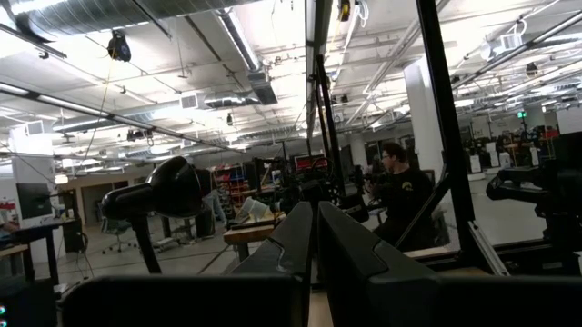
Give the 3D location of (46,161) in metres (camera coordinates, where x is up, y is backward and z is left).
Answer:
(0.068, -4.169, 3.519)

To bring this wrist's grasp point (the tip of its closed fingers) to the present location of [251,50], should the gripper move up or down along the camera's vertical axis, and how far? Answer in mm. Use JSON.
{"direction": "up", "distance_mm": 1547}

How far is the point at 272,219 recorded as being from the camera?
6.768ft

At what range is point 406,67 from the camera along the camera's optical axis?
5.006m

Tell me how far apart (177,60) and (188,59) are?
0.153 meters

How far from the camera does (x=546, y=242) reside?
2.547ft

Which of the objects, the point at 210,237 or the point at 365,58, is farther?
the point at 210,237

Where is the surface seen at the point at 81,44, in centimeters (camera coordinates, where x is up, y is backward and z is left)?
(143.7, -345.7, 250.8)

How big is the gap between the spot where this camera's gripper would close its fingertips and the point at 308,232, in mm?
32

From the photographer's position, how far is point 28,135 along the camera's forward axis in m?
4.358

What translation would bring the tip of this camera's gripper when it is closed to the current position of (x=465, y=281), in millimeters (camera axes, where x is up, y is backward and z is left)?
(5, 74, -11)

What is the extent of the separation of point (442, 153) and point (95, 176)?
620.9 centimetres

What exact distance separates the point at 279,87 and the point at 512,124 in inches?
171.69

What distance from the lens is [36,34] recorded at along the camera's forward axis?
104.89 inches

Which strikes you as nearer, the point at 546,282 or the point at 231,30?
the point at 546,282

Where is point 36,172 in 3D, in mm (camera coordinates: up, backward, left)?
(-82, -3866, 3396)

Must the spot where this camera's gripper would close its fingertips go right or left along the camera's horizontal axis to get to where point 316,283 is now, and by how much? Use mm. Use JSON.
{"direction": "right", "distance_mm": 51}

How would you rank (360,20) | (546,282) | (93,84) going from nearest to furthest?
(546,282)
(360,20)
(93,84)

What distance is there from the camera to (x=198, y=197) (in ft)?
1.864

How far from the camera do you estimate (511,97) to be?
17.672ft

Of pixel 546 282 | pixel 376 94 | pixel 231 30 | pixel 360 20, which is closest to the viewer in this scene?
pixel 546 282

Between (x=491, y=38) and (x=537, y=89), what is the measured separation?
168.7 centimetres

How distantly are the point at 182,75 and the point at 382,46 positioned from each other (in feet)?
10.562

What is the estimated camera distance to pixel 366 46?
4577mm

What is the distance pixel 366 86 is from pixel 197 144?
3.554 metres

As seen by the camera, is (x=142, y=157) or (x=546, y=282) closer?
(x=546, y=282)

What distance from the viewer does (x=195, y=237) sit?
5934 mm
